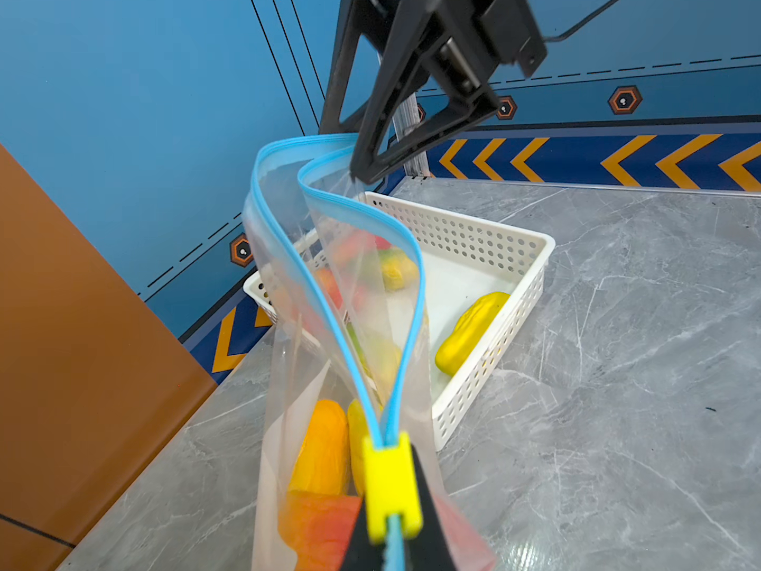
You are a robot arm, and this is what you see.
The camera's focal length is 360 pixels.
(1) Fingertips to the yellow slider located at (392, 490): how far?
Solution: approx. 0.8 inches
